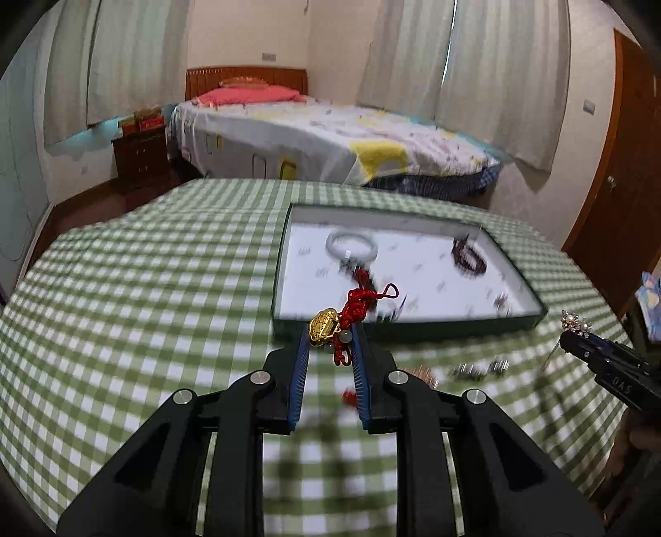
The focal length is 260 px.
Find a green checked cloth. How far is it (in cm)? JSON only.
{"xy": [144, 289], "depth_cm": 23.7}
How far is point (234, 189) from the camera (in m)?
0.499
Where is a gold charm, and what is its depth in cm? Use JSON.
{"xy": [324, 327], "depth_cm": 12.4}
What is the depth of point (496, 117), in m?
1.175
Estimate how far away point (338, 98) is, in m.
2.170
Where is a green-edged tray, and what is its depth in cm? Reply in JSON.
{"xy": [406, 324], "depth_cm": 21.0}
